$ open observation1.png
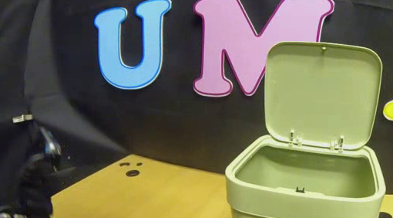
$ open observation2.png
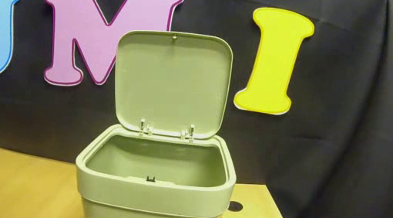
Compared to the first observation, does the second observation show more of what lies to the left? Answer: No.
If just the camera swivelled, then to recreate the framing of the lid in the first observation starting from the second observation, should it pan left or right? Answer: Left.
